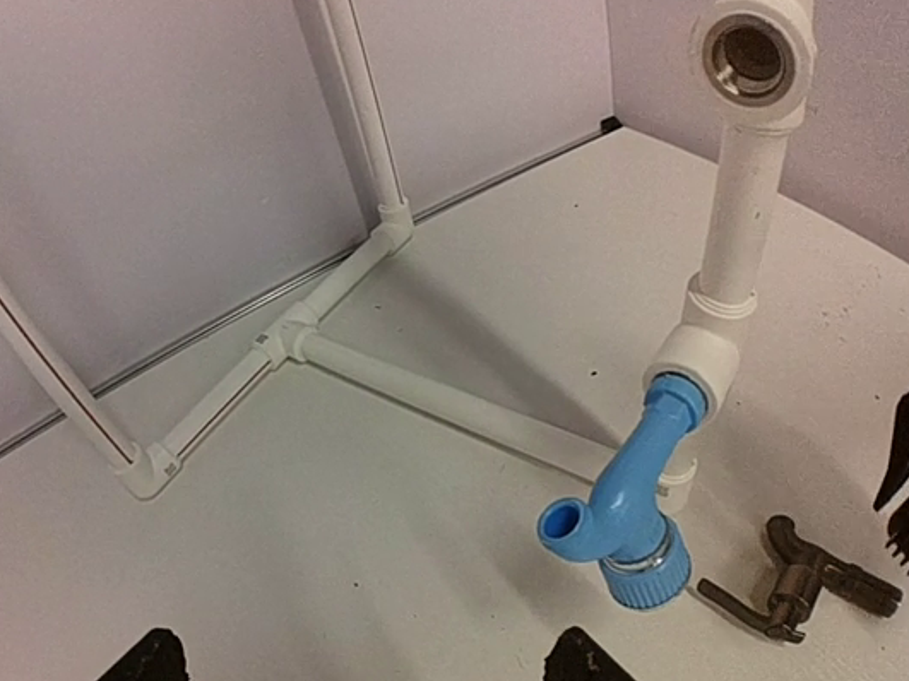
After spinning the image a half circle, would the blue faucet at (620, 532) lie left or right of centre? left
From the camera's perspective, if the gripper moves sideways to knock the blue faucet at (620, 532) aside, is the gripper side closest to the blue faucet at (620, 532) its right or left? right
